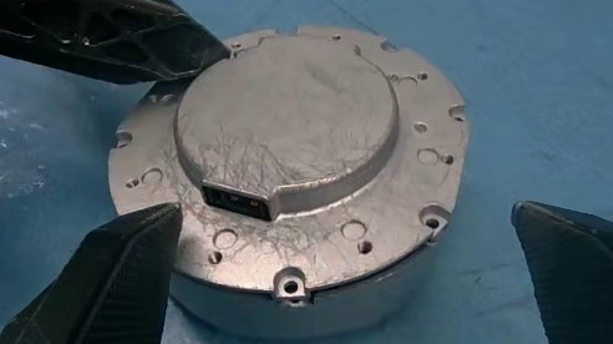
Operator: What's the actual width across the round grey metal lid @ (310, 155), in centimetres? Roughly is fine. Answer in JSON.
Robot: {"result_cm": 9}
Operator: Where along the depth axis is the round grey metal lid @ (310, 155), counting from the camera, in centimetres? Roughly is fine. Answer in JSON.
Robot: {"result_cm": 11}
